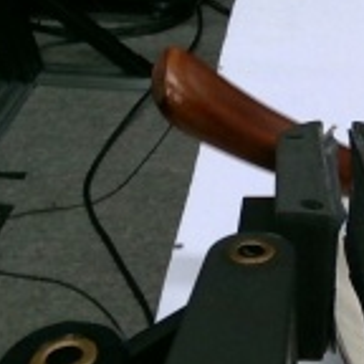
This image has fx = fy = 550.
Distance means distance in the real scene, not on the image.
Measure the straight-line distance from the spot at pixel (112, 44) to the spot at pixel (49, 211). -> Looks like 0.46 m.
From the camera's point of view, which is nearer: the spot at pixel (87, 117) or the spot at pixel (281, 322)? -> That would be the spot at pixel (281, 322).
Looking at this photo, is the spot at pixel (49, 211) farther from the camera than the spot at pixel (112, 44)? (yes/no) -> no
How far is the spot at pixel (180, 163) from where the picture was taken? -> The camera is 1.21 m from the spot at pixel (180, 163).
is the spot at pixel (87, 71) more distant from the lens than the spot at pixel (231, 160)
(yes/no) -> yes
